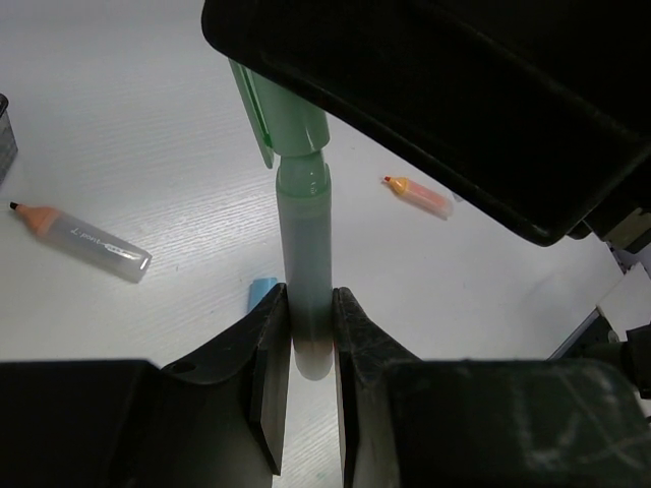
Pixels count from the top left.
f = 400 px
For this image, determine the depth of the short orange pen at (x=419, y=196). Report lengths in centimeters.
48.3 cm.
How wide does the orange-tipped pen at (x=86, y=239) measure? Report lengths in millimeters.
27 mm.
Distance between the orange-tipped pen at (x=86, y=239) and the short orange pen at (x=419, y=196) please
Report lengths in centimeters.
35.1 cm.
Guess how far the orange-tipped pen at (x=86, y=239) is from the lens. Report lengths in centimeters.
29.9 cm.
